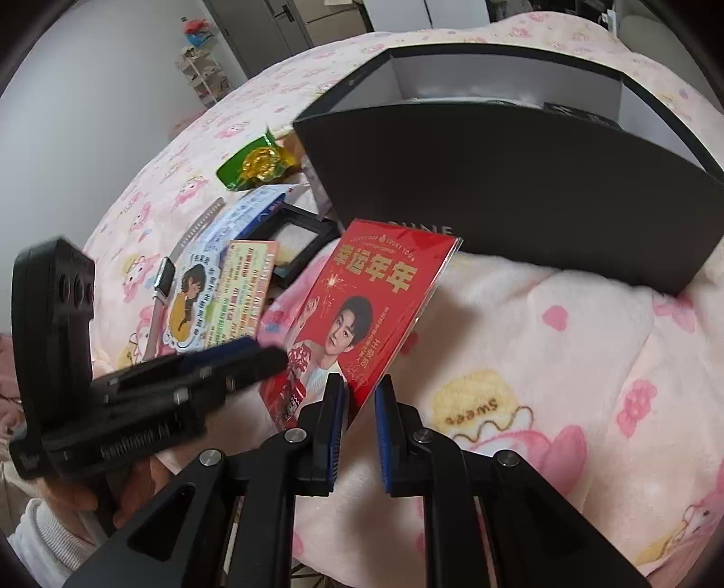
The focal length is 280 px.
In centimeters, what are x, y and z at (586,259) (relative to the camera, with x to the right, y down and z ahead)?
(15.1, -3.3, 13.7)

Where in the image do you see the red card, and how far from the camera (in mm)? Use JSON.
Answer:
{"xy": [376, 312], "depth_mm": 117}

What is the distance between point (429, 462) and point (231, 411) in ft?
0.508

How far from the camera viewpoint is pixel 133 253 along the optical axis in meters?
0.339

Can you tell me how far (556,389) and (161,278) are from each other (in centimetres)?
34.9

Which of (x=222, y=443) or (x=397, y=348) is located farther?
(x=222, y=443)

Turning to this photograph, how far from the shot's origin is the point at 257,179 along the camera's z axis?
28.3cm

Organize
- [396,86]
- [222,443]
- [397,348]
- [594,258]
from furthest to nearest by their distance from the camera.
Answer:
[396,86] → [222,443] → [594,258] → [397,348]

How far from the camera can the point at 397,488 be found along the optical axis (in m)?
0.064

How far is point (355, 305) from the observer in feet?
0.408

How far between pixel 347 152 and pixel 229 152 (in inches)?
15.69

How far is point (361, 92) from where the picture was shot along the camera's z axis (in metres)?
0.195

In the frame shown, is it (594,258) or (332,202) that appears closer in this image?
(594,258)

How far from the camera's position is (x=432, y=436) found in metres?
0.077

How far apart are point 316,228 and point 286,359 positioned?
0.136 m

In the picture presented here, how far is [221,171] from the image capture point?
32.1 cm

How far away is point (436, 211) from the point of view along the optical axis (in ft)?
0.536

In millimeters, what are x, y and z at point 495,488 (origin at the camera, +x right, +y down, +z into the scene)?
(37, 48, 57)
